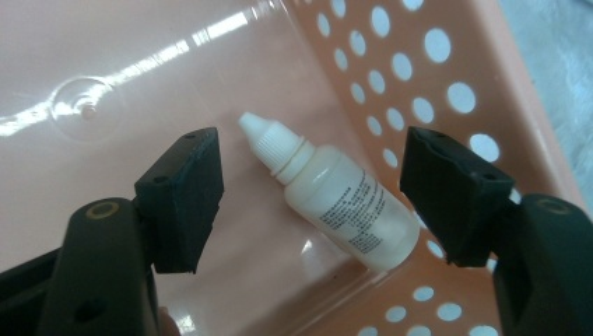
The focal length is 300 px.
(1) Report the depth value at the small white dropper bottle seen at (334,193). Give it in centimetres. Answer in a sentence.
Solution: From the viewpoint of this photo, the small white dropper bottle seen at (334,193) is 11.1 centimetres away.
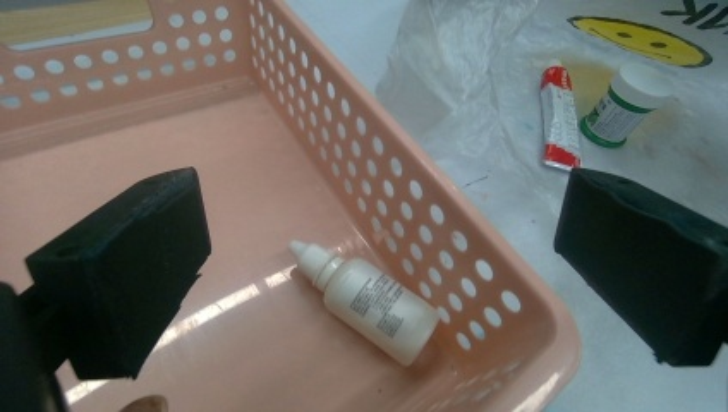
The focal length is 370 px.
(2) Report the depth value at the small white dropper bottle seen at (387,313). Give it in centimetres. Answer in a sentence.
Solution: From the viewpoint of this photo, the small white dropper bottle seen at (387,313) is 16.9 centimetres away.
